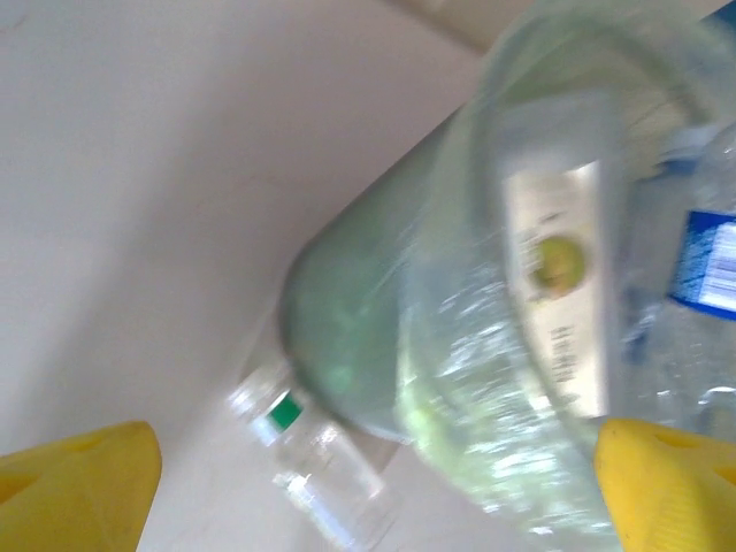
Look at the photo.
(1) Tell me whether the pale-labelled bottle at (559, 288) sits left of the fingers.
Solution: no
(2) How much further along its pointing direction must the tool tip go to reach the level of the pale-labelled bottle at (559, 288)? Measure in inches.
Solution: The pale-labelled bottle at (559, 288) is 4.2 in ahead.
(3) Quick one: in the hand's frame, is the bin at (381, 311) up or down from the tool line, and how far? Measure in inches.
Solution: Move 2.7 in down.
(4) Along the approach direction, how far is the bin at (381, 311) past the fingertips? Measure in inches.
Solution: 6.8 in in the pointing direction.
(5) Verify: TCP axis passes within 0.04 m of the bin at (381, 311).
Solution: no
